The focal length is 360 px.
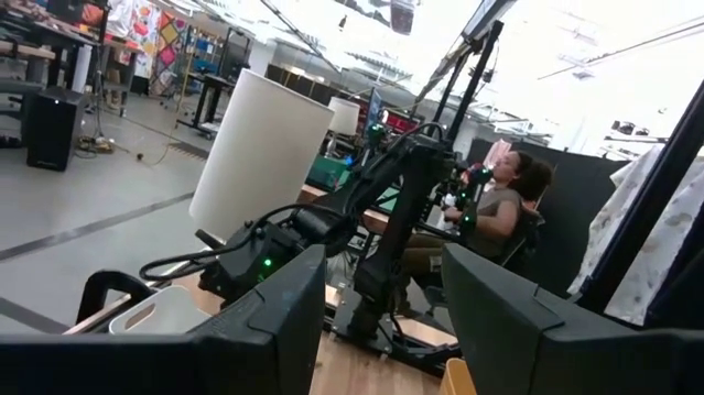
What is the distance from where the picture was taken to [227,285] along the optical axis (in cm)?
45.6

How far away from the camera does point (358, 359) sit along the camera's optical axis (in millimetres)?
660

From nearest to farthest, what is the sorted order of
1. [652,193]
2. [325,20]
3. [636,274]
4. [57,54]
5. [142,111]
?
[652,193]
[636,274]
[57,54]
[325,20]
[142,111]

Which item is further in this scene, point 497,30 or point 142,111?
point 142,111

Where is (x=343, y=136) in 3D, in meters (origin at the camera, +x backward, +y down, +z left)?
(-2.572, -0.434, 0.064)

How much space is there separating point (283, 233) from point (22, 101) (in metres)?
4.11

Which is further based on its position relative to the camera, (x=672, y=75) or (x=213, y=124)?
(x=213, y=124)

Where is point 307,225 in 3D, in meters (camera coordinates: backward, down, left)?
(-0.482, 0.037, 0.059)

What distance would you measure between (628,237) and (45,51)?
4275 mm

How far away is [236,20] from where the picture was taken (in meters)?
5.36

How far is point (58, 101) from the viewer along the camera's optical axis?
2.84m

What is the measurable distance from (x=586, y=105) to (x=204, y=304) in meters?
5.15

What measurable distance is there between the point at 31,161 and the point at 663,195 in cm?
390.5

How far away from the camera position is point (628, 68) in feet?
12.79

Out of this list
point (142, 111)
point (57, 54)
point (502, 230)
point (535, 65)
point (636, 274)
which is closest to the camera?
point (502, 230)

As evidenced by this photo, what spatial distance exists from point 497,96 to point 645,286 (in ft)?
11.64

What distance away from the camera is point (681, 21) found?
308.9cm

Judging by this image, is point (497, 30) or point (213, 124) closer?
point (497, 30)

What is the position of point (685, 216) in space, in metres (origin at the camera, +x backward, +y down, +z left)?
(-1.920, 0.103, -1.829)

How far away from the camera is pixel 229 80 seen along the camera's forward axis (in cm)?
549.2

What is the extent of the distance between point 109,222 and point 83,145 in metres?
1.62

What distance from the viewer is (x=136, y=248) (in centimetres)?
233.1

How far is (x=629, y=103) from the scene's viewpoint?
4029 millimetres
